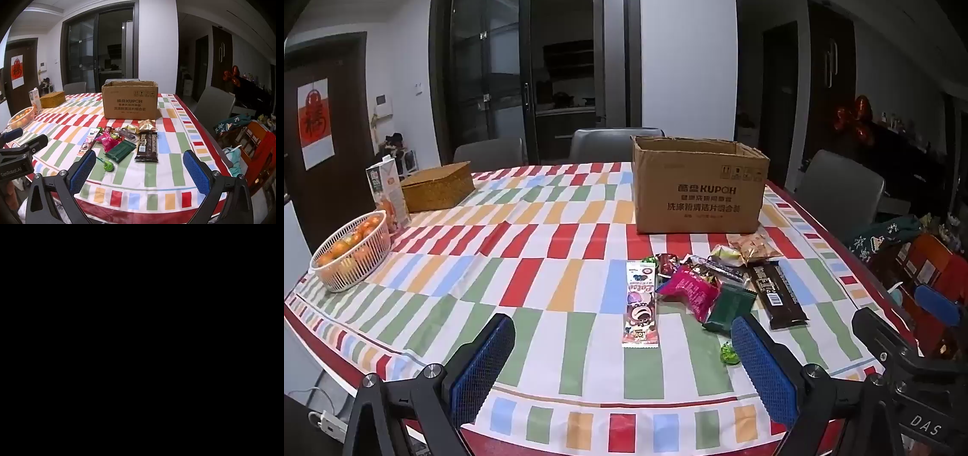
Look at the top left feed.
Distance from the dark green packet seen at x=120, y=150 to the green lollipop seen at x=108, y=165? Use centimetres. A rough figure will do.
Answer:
I'd say 7cm.
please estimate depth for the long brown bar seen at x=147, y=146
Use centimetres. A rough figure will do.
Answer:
31cm from the camera.
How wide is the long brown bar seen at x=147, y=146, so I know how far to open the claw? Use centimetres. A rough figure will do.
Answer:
Around 6cm across.
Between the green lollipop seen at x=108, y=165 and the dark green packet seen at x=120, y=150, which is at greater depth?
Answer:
The farther one is the dark green packet.
